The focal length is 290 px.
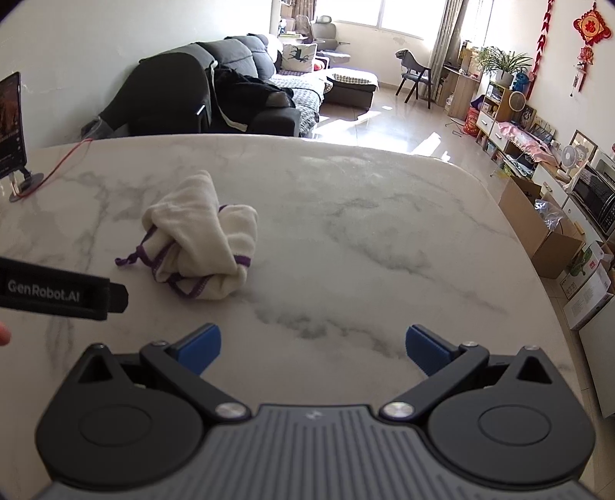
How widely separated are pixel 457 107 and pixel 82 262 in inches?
177.75

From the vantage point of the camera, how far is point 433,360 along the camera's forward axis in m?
0.10

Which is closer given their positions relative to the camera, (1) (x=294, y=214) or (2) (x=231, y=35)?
(1) (x=294, y=214)

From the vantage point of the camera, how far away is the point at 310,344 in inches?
7.50

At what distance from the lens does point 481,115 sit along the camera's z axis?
268.5cm

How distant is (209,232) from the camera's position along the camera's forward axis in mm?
190

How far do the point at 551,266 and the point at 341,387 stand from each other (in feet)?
6.03

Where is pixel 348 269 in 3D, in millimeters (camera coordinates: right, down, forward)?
(27, 10, 242)

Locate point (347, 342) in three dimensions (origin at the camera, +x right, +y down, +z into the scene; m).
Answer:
(0.021, 0.059, 0.194)

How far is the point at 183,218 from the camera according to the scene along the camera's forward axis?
0.19 metres

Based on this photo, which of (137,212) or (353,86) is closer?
(137,212)

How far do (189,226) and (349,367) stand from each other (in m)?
0.15

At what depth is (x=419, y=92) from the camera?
12.506ft

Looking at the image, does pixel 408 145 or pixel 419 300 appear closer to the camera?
pixel 419 300

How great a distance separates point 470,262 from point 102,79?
1.38 metres

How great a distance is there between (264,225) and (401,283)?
13.7cm

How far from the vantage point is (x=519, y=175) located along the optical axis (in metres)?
1.97

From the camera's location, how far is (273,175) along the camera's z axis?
0.34 m

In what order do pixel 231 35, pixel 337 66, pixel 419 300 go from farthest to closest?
pixel 337 66
pixel 231 35
pixel 419 300

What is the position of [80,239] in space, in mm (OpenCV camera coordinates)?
(-254, -19, 230)

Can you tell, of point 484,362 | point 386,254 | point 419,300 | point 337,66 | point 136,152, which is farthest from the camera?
point 337,66

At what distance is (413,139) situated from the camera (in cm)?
255.5

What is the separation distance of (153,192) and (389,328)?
0.968 feet
